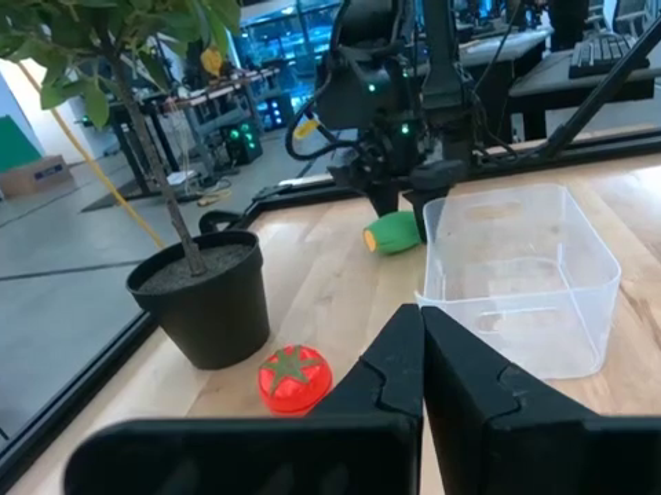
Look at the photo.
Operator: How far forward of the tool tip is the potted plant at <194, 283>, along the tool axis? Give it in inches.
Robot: About 9.2 in.
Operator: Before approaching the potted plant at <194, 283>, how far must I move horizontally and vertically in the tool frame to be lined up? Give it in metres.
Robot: The alignment correction needed for the potted plant at <194, 283> in the gripper's frame is 0.164 m left and 0.092 m down.
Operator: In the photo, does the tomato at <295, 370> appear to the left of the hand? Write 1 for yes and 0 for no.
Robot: 1
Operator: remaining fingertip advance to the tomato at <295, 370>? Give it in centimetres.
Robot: That'd be 18.1 cm.
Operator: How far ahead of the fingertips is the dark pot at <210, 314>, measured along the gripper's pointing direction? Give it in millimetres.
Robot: Looks like 240 mm.
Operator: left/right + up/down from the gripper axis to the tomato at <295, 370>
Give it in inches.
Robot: The sideways and vertical offset from the gripper's axis to the tomato at <295, 370> is 3.0 in left and 5.4 in down.
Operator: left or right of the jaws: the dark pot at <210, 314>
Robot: That's left.
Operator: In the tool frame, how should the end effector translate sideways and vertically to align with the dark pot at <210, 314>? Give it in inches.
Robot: Aligning the claw with the dark pot at <210, 314> in the gripper frame takes 6.2 in left and 4.8 in down.
